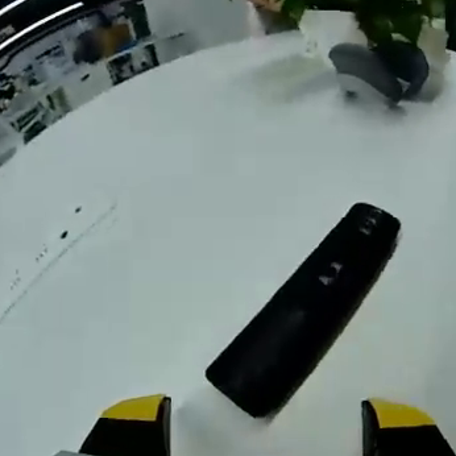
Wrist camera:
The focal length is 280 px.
<question>How wide is the black remote control, so I know how far to open the claw? Report lengths in cm.</question>
<answer>4.2 centimetres</answer>
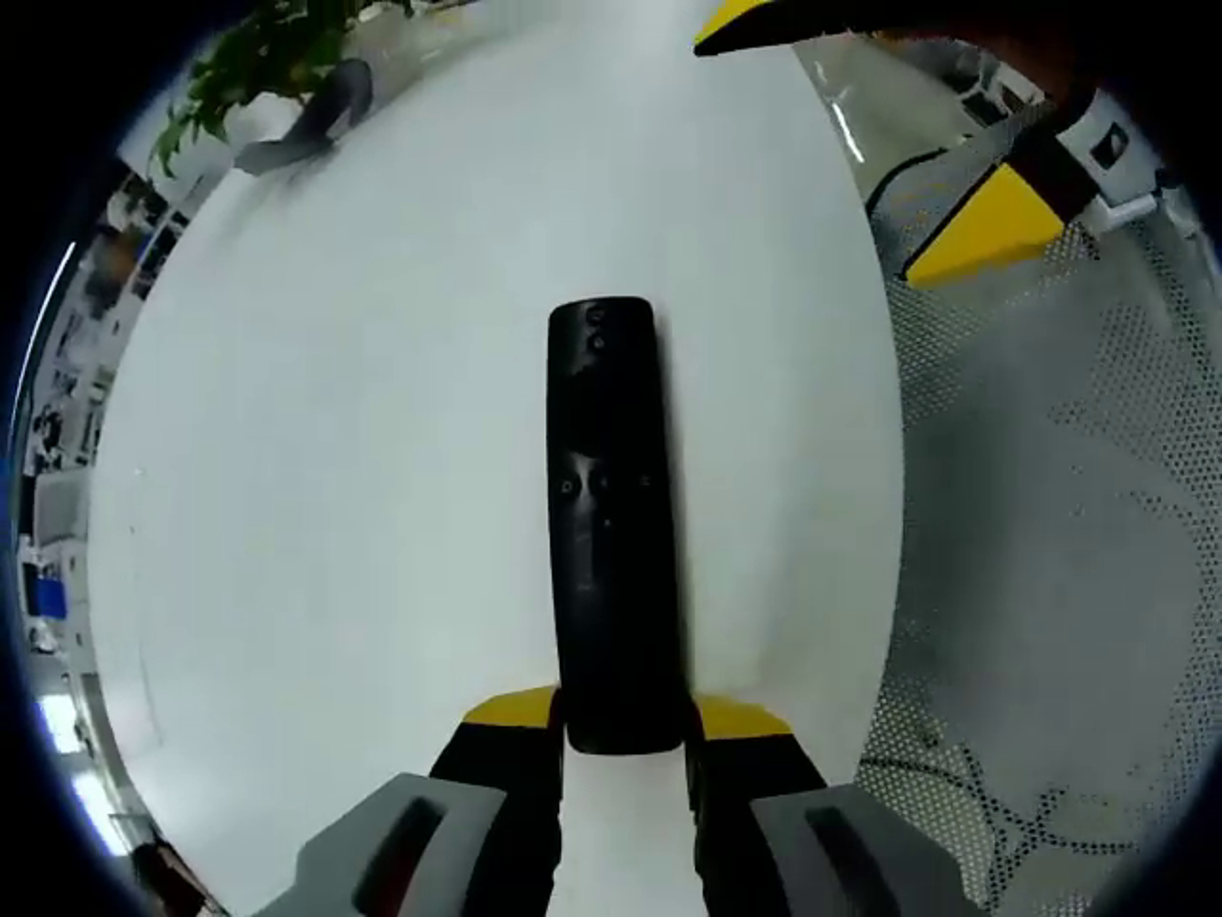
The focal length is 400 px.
<question>How wide is the slim dark remote control, so I know how far to open the claw? Report lengths in cm.</question>
<answer>3.5 centimetres</answer>
